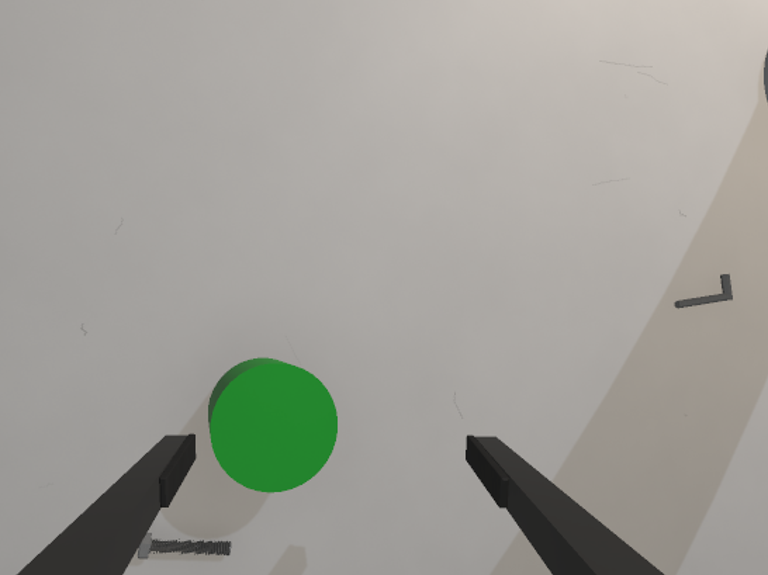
What side-to-side motion aligns the claw with the bolt? Give it in cm.
6.1 centimeters to the left
Determine whether the cylinder or the hex key is closer to the gripper's fingertip.
The cylinder
Sideways and up-down adjustment to point the claw at the spot at (144, 325)? Give it in cm.
7.8 centimeters to the left, 2.9 centimeters up
Before approaching the spot at (6, 218), how far must I move horizontally and vertically to be lined up? Give it in cm.
13.0 centimeters to the left, 7.4 centimeters up
The spot at (144, 325): how far in front of the fingers, along the direction the hand points? Give it in cm.
Approximately 6.3 centimeters
For alignment with the spot at (41, 454), would you move the gripper left or right?
Left
